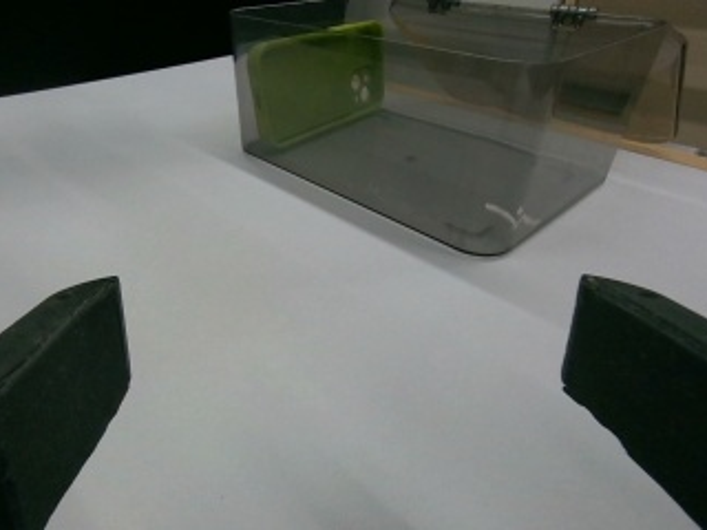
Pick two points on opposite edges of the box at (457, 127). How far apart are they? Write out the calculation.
Physical size ≈ 33.2 cm
Opposite edges: (242, 115), (663, 139)
Size in the image = √((663 - 242)² + (139 - 115)²) = 422 px
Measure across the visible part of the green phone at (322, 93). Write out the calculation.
Physical size ≈ 5.4 cm
Opposite edges: (310, 34), (330, 129)
Size in the image = √((330 - 310)² + (129 - 34)²) = 97 px
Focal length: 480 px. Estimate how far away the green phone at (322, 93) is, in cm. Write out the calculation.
Distance from the camera = focal length · physical size / size in the image = 480 · 5.4 / 97 = 26.7 cm
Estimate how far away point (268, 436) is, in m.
0.165
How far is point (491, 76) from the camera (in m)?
0.205
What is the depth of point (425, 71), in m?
0.225
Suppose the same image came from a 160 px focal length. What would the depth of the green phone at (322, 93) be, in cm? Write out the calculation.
Distance from the camera = focal length · physical size / size in the image = 160 · 5.4 / 97 = 8.9 cm
